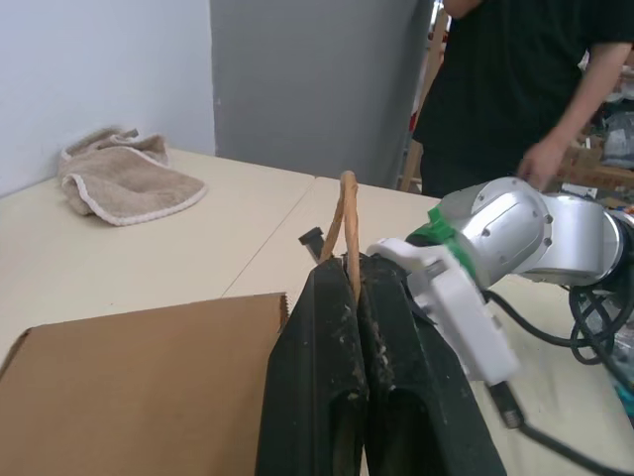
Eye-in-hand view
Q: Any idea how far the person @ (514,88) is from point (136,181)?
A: Approx. 31.4 in
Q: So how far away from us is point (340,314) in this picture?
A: Approx. 2.6 in
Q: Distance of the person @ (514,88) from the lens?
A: Approx. 33.8 in
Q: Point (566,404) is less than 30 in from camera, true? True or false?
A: True
